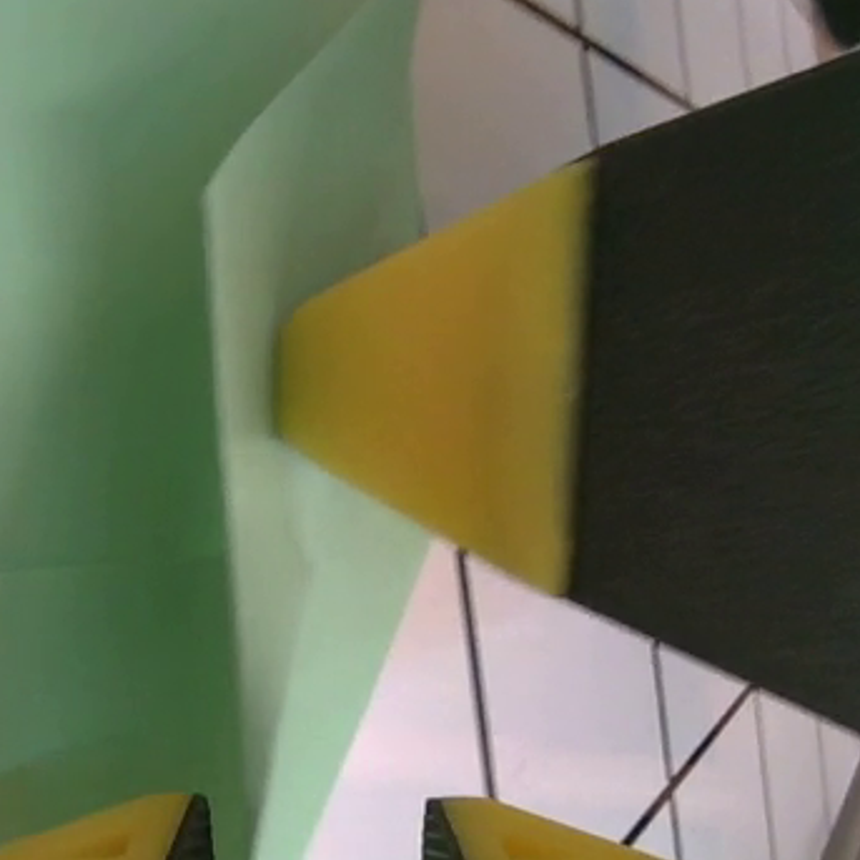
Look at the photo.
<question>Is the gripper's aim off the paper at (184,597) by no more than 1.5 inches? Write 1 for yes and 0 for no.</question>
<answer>1</answer>
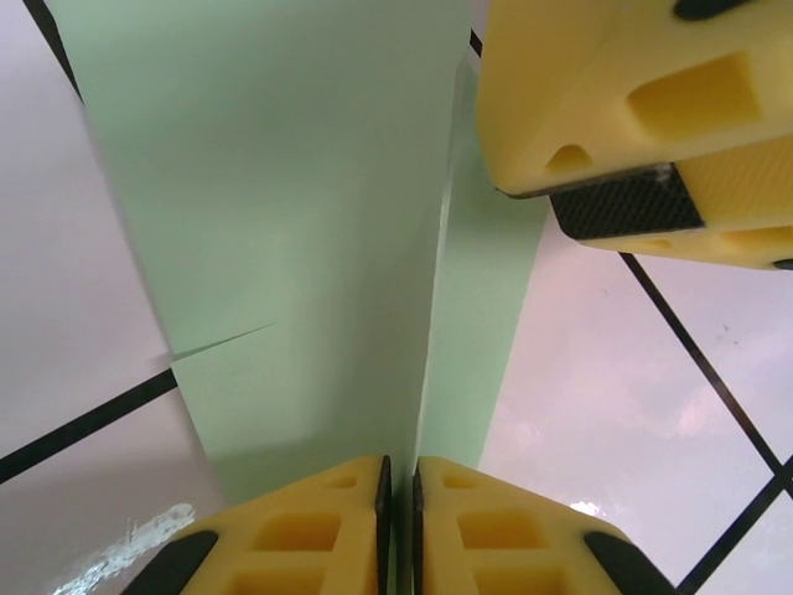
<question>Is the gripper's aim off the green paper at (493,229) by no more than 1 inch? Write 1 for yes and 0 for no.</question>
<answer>0</answer>
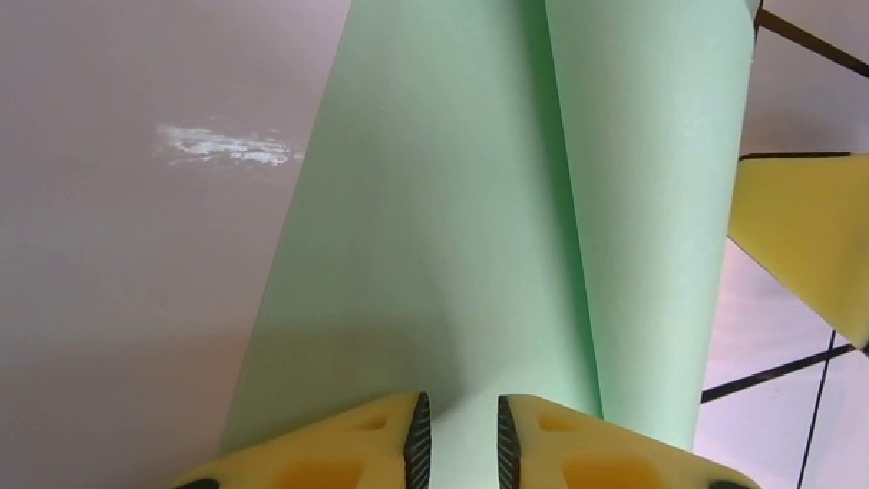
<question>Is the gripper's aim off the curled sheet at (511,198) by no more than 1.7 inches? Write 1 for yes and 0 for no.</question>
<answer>1</answer>
